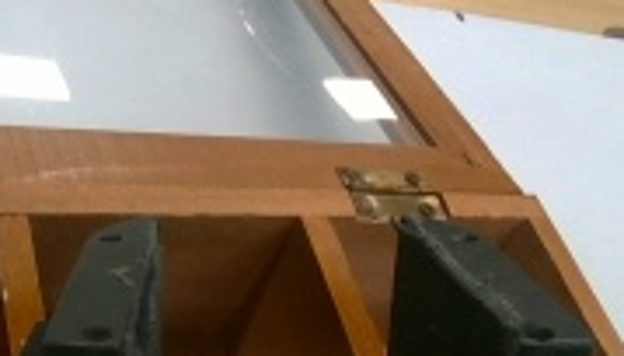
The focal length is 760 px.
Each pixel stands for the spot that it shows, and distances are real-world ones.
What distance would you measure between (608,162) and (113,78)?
0.20 m

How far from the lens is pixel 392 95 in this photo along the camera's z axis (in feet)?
0.74

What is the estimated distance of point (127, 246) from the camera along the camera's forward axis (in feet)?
0.31

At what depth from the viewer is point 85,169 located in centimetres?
14.5

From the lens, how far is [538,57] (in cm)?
35.7

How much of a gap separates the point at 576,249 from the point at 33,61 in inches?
7.56

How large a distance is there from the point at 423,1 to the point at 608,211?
14.3cm

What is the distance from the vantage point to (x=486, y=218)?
18.6 centimetres

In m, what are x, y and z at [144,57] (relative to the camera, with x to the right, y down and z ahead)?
(-0.050, -0.036, 0.226)

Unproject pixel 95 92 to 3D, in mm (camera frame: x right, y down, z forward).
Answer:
(-61, -24, 210)

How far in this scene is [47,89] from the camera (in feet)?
0.67

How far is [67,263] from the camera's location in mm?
142

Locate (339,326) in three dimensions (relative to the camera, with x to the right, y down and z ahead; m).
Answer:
(0.005, 0.029, 0.147)

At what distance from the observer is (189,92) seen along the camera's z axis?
0.727 ft

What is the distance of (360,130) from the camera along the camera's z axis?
0.22m

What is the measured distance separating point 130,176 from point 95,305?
0.07 meters

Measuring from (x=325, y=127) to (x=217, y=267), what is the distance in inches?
2.77
